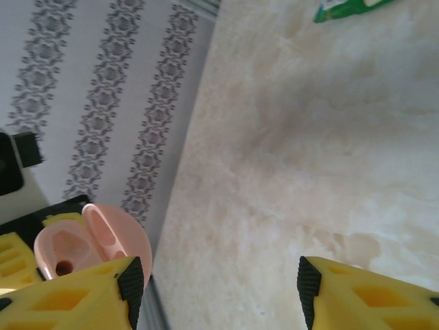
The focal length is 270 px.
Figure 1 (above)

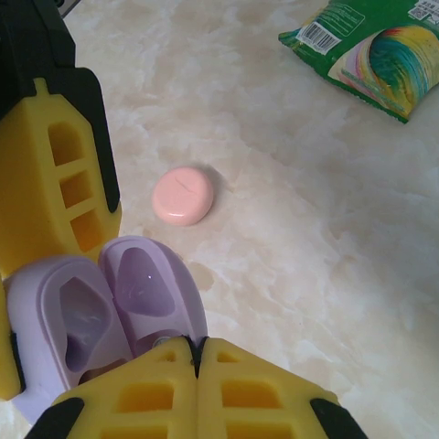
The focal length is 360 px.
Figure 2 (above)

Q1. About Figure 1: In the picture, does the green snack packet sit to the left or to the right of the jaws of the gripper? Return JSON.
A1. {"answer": "right"}

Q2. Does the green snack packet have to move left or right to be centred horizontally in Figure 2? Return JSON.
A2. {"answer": "left"}

